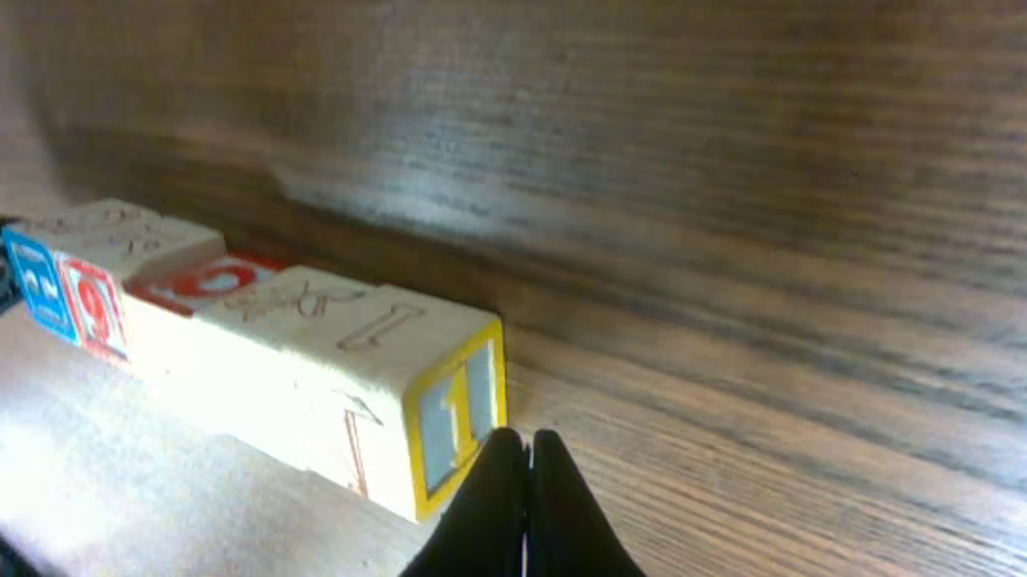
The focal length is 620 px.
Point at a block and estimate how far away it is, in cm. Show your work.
Location: (107, 243)
Endpoints: (39, 322), (143, 208)
Size in the image = sqrt((143 - 39)**2 + (322 - 208)**2) = 154 px
Actual size ~ 4.4 cm
Depth = focal length * actual size / size in the image = 620 * 4.4 / 154 = 17.7 cm
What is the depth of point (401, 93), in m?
0.120
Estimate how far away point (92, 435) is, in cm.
28.5
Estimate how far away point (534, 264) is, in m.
0.116
